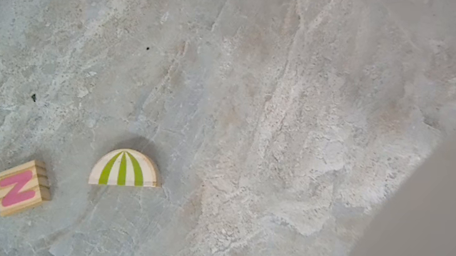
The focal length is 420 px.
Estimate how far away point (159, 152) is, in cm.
32.6
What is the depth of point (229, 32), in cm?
35.3
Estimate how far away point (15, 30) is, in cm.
35.1
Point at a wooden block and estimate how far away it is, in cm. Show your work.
Location: (124, 168)
Edge pixels: (94, 166), (156, 169)
Span in the image = √((156 - 94)² + (169 - 166)²) = 62 px
Actual span ≈ 4.5 cm
Distance = focal length × actual span / span in the image = 420 × 4.5 / 62 = 30.5 cm
